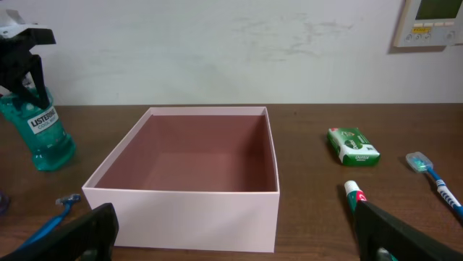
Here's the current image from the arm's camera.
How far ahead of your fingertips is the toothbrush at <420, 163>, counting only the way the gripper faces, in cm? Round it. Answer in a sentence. Projected onto the approach axis, the distance from the fingertips to the toothbrush at <420, 163> comes to 24cm.
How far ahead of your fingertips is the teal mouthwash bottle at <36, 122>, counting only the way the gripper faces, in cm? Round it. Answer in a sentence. Projected onto the approach axis, the distance from the fingertips to the teal mouthwash bottle at <36, 122> comes to 26cm.
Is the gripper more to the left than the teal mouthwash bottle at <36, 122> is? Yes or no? No.
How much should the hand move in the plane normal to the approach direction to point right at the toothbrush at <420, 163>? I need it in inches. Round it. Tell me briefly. It's 12in to the right and 5in down.
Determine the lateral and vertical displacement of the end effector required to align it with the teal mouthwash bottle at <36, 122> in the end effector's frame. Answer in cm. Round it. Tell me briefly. The gripper should go 30cm to the left and 7cm down.
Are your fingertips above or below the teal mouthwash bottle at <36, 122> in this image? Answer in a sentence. The fingertips appear below the teal mouthwash bottle at <36, 122> in the image.
